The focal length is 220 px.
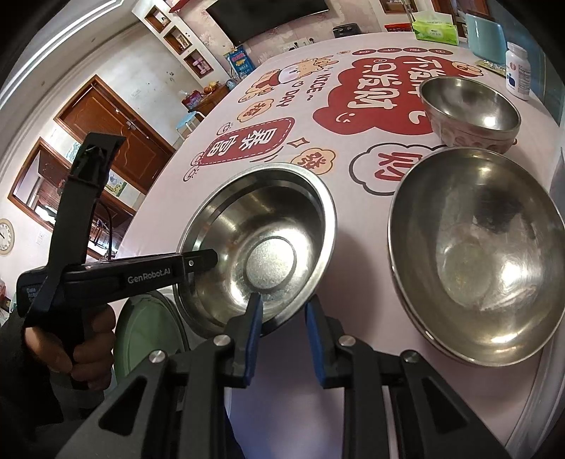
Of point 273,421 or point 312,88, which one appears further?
point 312,88

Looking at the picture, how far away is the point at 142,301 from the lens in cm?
19.0

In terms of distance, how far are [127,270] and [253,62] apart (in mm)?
2625

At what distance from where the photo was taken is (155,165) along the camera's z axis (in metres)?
2.95

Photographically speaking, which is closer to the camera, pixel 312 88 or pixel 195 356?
pixel 195 356

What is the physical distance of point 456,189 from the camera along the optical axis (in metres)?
0.09

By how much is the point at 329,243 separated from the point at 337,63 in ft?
1.64

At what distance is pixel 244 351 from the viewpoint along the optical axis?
0.245ft

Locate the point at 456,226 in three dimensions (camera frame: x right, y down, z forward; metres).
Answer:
(0.099, -0.010, 0.095)

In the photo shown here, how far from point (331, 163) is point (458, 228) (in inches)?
6.15

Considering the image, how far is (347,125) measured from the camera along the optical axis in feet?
0.79

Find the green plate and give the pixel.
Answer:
[148,328]

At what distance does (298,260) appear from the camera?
0.18m

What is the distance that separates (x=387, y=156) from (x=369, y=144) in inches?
1.14

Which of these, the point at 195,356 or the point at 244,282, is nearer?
the point at 195,356

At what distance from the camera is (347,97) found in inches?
10.69

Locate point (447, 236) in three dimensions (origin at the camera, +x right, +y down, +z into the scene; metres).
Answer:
(0.094, -0.004, 0.098)

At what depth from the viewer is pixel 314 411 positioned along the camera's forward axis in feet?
0.39
